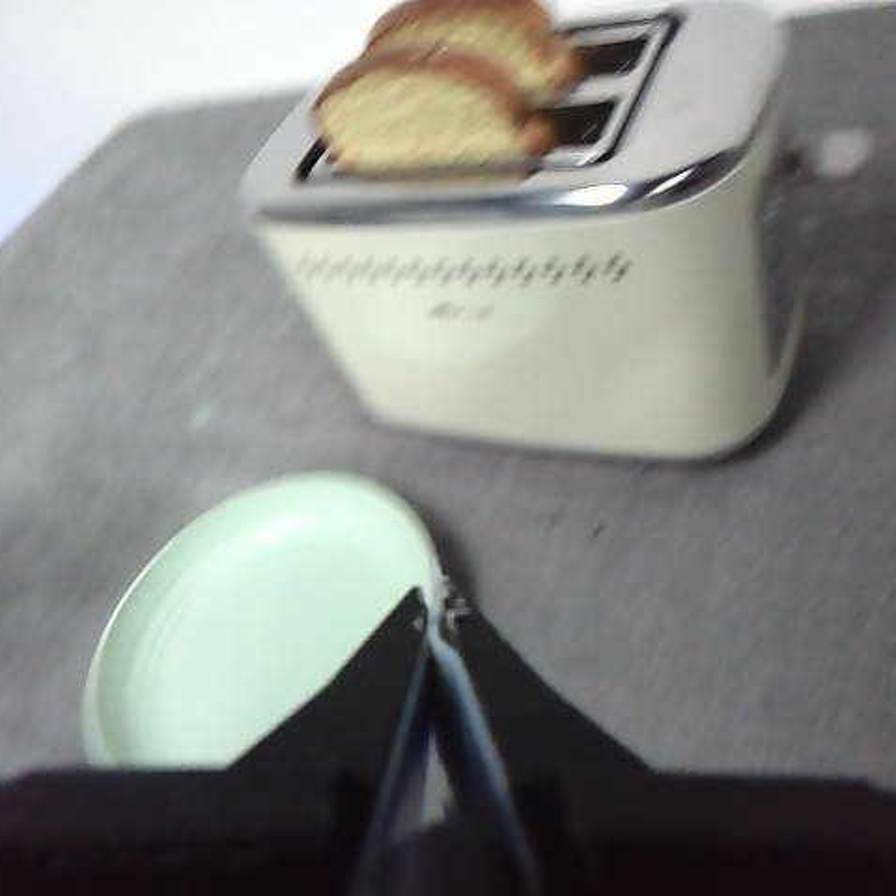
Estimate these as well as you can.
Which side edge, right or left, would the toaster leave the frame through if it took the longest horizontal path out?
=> Left.
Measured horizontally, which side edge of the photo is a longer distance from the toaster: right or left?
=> Left.
